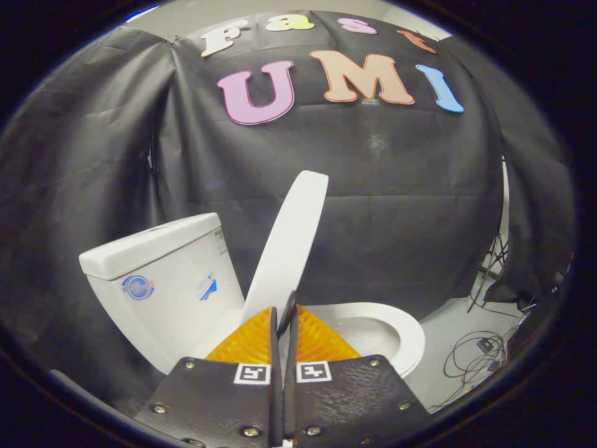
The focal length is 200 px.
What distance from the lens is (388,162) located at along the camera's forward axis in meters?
0.626

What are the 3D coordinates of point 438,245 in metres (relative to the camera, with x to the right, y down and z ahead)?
(0.541, 0.086, 0.646)

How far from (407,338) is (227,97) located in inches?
42.24

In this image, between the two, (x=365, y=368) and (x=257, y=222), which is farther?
(x=257, y=222)

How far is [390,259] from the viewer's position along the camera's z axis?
2.257 ft

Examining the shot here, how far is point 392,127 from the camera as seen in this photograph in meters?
0.594

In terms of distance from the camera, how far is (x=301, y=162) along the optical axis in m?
0.679

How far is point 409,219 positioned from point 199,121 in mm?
938

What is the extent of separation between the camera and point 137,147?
502 mm

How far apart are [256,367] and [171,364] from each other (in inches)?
13.41

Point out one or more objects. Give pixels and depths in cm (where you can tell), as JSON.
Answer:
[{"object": "floor", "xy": [453, 329]}, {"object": "tank", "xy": [160, 280], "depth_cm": 25.5}, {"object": "black cloth wall", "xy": [377, 205], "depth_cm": 66.1}, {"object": "raised toilet lid", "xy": [287, 245], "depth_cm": 13.8}, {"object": "seat ring", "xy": [397, 329]}]

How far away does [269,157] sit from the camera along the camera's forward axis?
0.692 m

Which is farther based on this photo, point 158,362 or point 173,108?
point 173,108

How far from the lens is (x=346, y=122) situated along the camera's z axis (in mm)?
619

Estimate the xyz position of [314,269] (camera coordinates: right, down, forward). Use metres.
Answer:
(0.064, 0.197, 0.750)

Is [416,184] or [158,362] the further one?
[416,184]

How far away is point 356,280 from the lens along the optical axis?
731 mm

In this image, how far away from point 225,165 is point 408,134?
69.7 centimetres
